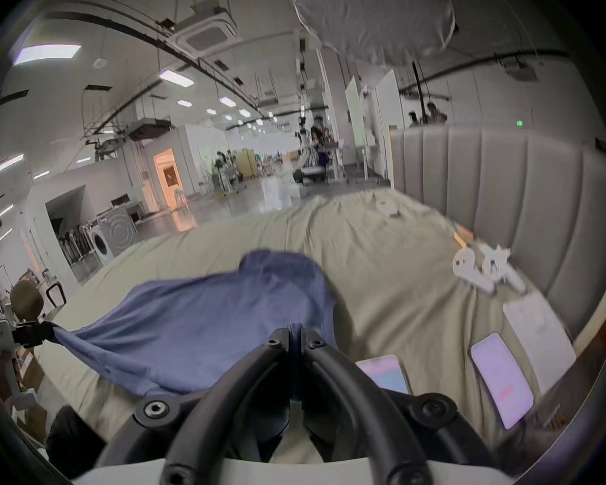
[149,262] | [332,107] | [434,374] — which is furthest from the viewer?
[332,107]

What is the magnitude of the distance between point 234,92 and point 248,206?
539.2 centimetres

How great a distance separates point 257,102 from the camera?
627.8 cm

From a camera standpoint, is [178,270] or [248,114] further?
[248,114]

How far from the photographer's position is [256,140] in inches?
261.26

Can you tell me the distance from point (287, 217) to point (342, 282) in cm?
54.1

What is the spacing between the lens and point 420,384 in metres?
0.190

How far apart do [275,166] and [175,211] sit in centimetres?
395.1

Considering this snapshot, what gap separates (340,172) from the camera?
4.355 m

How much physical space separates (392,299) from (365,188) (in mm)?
3047

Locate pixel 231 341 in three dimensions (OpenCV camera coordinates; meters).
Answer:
(-0.133, 0.186, 0.315)

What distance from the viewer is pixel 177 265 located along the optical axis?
2.143 feet

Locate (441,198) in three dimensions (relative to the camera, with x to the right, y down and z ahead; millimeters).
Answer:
(538, -171, 614)

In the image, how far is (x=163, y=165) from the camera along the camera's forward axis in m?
5.797

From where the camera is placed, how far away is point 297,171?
13.309ft

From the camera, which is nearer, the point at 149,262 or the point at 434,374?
the point at 434,374

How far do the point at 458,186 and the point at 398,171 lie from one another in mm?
467

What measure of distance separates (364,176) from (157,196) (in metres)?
7.441

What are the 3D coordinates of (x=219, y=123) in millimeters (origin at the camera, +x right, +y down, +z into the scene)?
(-3251, -4768, 6243)

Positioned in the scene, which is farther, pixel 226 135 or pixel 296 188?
pixel 226 135

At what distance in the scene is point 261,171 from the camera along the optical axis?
6947 millimetres

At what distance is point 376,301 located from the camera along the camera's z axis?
35.6 cm

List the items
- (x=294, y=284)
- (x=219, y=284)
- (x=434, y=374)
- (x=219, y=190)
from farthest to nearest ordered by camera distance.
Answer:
(x=219, y=190), (x=219, y=284), (x=294, y=284), (x=434, y=374)
